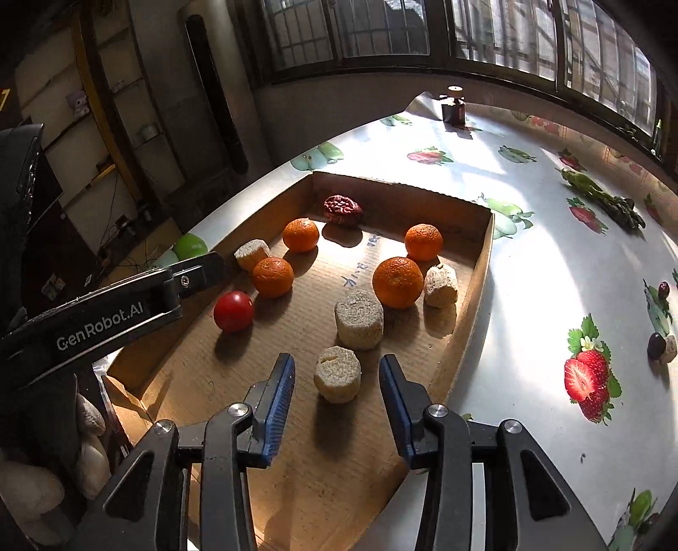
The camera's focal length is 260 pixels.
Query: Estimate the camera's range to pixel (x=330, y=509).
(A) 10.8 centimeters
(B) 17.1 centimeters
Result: (A) 10.8 centimeters
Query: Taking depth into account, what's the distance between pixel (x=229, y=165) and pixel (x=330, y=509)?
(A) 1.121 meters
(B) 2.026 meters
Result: (B) 2.026 meters
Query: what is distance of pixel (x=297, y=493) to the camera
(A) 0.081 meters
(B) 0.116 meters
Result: (B) 0.116 meters
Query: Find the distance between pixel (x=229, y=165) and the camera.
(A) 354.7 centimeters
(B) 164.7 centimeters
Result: (B) 164.7 centimeters
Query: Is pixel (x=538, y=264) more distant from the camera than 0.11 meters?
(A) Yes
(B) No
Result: (A) Yes
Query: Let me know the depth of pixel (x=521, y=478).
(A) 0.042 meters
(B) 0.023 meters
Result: (A) 0.042 meters
